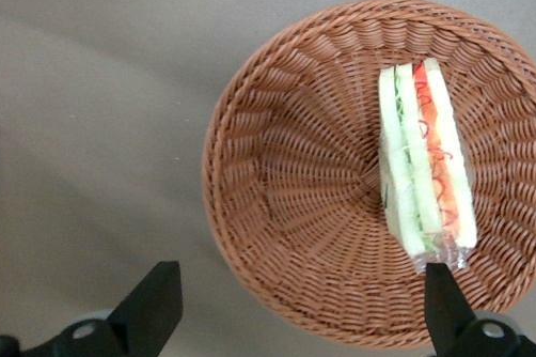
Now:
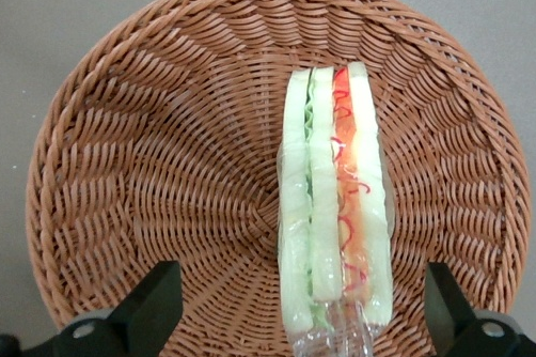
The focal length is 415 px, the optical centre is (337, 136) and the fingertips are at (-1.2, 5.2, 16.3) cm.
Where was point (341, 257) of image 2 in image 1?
[438, 204]
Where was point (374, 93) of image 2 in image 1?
[445, 80]
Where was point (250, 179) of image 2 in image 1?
[353, 153]
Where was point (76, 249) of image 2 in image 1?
[235, 213]
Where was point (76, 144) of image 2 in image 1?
[230, 140]
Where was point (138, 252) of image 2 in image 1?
[272, 214]
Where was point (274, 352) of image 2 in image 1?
[378, 281]
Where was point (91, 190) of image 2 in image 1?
[240, 171]
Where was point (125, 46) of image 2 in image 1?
[262, 67]
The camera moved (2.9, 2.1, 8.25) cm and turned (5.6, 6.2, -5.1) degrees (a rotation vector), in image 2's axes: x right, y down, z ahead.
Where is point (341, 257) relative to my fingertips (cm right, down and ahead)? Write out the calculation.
Match in image 1: (438, 204)
Lens distortion: small
Without the rotation = (438, 204) rotated by (-5.6, -6.2, 5.1) degrees = (385, 252)
Shift in x = 385 - 341 = 44 px
Pixels from centre = 385 - 337 = 48 px
Depth = (focal length * move right - pixels from centre * move ahead) / shift = (415 * 2.9 - 48 * 8.25) / 44 = (1203.5 - 396) / 44 = 807.5 / 44 = 18.4 cm
Right of the camera = (x - centre x) * depth / focal length = (341 - 337) * 18.4 / 415 = 0.2 cm
Down from the camera = (y - centre y) * depth / focal length = (257 - 136) * 18.4 / 415 = 5.4 cm
Offset = (right, down, depth) - fingertips = (0.2, 5.4, 18.4) - (-1.2, 5.2, 16.3) = (1.4, 0.2, 2.1) cm
Would closing now pinch that exact spot? no
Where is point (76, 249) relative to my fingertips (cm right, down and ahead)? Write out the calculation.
Match in image 1: (235, 213)
Lens distortion: small
Without the rotation = (235, 213) rotated by (-5.6, -6.2, 5.1) degrees = (174, 247)
Shift in x = 174 - 76 = 98 px
Pixels from centre = 174 - 337 = -163 px
Depth = (focal length * move right - pixels from centre * move ahead) / shift = (415 * 2.9 - (-163) * 8.25) / 98 = (1203.5 - (-1344.75)) / 98 = 2548.25 / 98 = 26.0 cm
Right of the camera = (x - centre x) * depth / focal length = (76 - 337) * 26.0 / 415 = -16.4 cm
Down from the camera = (y - centre y) * depth / focal length = (249 - 136) * 26.0 / 415 = 7.1 cm
Offset = (right, down, depth) - fingertips = (-16.4, 7.1, 26.0) - (-1.2, 5.2, 16.3) = (-15.2, 1.9, 9.7) cm
Would closing now pinch that exact spot? no
